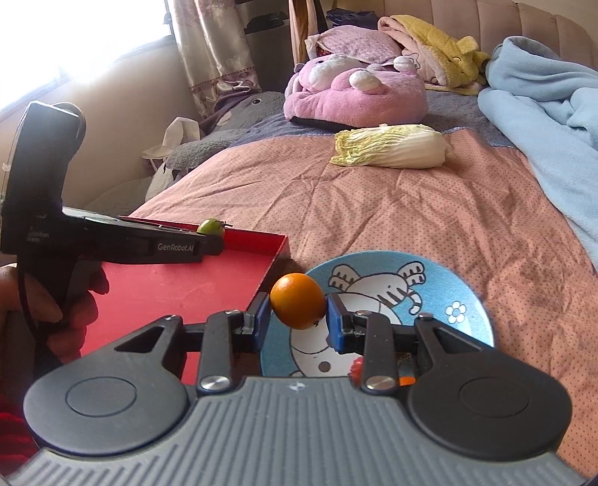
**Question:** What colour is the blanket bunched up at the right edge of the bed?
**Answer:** The blanket is light blue.

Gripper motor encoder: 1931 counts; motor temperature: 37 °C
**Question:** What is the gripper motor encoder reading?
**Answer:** 1931 counts

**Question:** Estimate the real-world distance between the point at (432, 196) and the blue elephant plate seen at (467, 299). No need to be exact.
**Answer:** 191 mm

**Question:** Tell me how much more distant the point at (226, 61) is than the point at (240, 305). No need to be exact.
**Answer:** 1025 mm

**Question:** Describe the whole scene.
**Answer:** A gripper in the foreground holds a round orange fruit above a blue plate with a cartoon animal on it, on a bed. On the left, a hand holds a second black gripper with a small green item at its tip, over a red tray. Further back on the bed are a leafy cabbage, a pink plush item and some blankets, with a bright window on the left.

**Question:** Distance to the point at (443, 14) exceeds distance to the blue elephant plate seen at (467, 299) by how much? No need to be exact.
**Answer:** 913 mm

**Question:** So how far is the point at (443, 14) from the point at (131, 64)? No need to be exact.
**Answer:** 1818 mm

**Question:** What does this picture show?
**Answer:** It shows a gripper holding a round orange fruit over a cartoon plate on a bed, with a second hand-held gripper and a red tray to the left.

